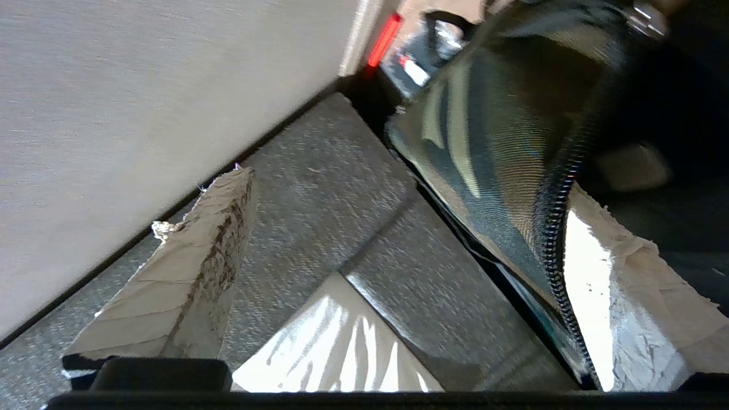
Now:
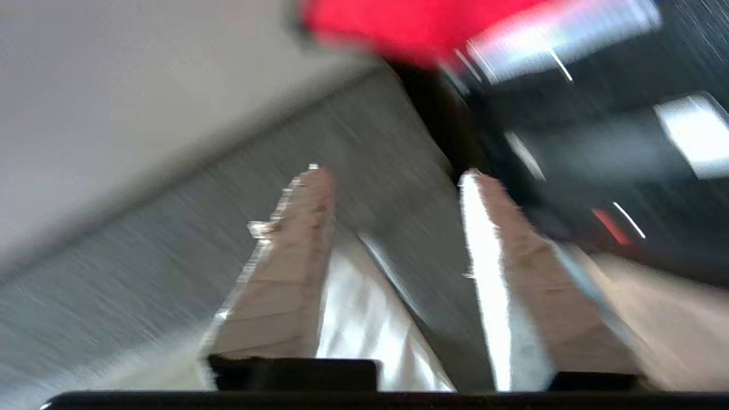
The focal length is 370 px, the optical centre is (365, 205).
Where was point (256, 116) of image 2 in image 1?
[212, 170]
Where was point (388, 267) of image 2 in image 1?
[375, 300]
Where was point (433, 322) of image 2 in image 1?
[430, 350]
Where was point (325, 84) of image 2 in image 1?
[279, 125]
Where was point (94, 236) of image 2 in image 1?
[63, 318]
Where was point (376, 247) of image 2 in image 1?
[359, 282]
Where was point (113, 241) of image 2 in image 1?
[83, 320]
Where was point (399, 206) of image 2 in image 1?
[376, 236]
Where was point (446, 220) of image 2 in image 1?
[428, 243]
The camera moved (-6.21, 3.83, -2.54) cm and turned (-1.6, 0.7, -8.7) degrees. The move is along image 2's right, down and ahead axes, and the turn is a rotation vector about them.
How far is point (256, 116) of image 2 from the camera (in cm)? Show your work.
Match in image 1: (212, 170)
Lens distortion: small
Corrected for the turn = (212, 170) rotated by (1.6, -0.7, 8.7) degrees = (214, 136)
Disparity in x = 214 − 256 = -42 px
Pixels from centre = 214 − 365 = -151 px
Depth = (focal length × move right − pixels from centre × move ahead) ÷ disparity = (370 × (-6.21) − (-151) × (-2.54)) ÷ (-42) = (-2297.7 − 383.54) ÷ (-42) = -2681.24 ÷ (-42) = 63.8 cm
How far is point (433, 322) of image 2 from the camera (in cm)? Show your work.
Match in image 1: (430, 350)
Lens distortion: small
Corrected for the turn = (430, 350) rotated by (1.6, -0.7, 8.7) degrees = (403, 346)
Disparity in x = 403 − 433 = -30 px
Pixels from centre = 403 − 365 = 38 px
Depth = (focal length × move right − pixels from centre × move ahead) ÷ disparity = (370 × (-6.21) − 38 × (-2.54)) ÷ (-30) = (-2297.7 − (-96.52)) ÷ (-30) = -2201.18 ÷ (-30) = 73.4 cm
